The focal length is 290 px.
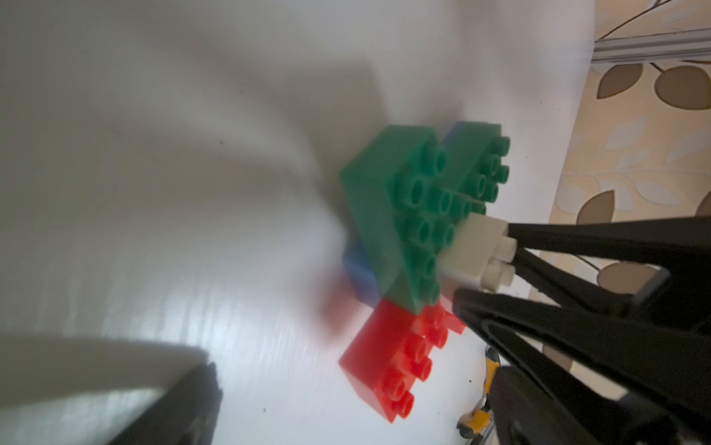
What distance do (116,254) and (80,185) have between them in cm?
1.7

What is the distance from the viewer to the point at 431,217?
11.4cm

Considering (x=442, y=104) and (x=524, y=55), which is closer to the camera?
(x=442, y=104)

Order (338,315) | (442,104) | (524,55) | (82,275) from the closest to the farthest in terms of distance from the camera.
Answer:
(82,275), (338,315), (442,104), (524,55)

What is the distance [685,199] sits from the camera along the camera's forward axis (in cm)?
54.0

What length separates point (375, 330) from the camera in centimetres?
12.2

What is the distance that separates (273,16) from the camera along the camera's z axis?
8.4cm

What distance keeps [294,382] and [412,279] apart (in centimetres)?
6.9

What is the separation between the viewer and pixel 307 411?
0.467 ft

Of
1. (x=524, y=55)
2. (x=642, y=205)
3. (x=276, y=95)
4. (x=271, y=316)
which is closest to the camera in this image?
(x=276, y=95)

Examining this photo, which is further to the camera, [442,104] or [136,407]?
[442,104]

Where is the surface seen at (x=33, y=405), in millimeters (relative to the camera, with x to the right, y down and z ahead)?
(-73, 39, 67)

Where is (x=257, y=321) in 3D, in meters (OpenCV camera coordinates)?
(-0.036, 0.034, 0.108)

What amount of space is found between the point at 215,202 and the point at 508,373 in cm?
9.8

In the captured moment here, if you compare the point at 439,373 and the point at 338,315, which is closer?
the point at 338,315

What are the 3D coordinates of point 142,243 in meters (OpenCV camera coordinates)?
(-0.054, 0.005, 0.075)

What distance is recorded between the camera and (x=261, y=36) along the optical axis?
8.2 cm

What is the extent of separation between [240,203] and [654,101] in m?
0.818

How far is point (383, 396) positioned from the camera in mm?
114

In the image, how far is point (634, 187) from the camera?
1.909ft

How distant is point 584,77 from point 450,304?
646 millimetres

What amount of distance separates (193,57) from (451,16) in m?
0.141

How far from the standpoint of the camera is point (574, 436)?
0.066m
